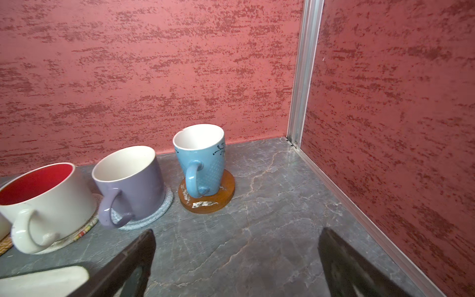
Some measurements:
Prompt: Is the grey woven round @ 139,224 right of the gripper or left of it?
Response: left

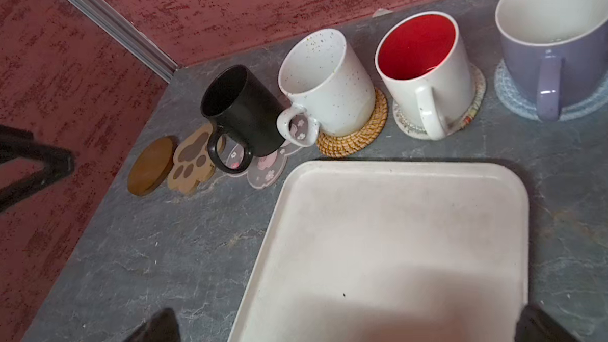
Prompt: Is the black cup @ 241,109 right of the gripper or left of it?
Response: left

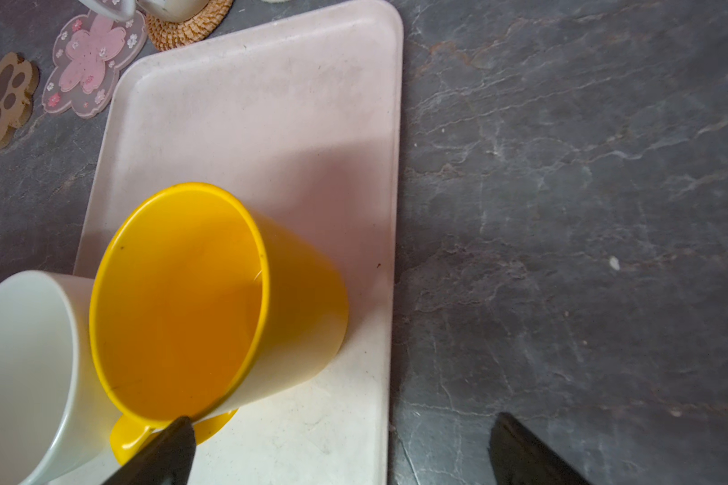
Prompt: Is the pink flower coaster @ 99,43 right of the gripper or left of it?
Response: left

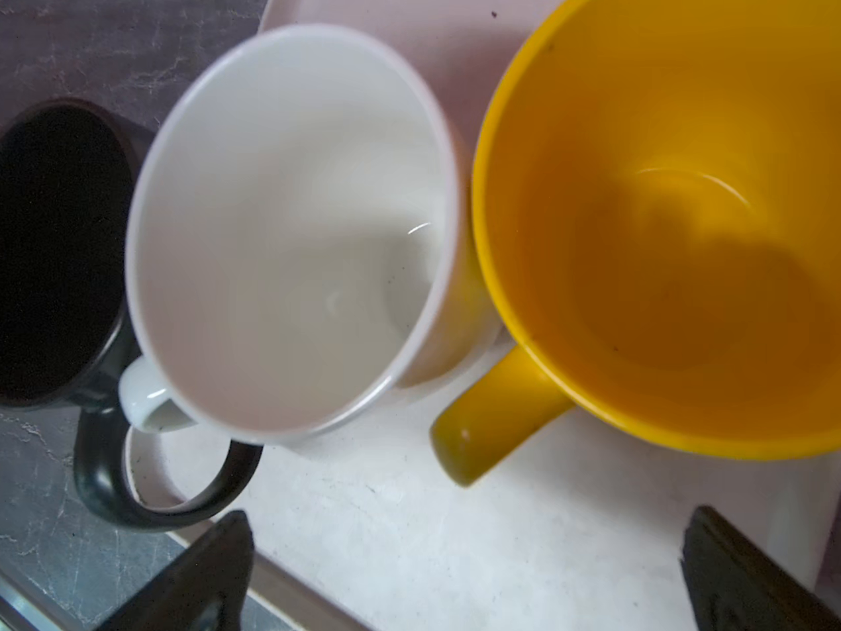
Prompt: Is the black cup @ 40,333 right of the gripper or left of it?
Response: left

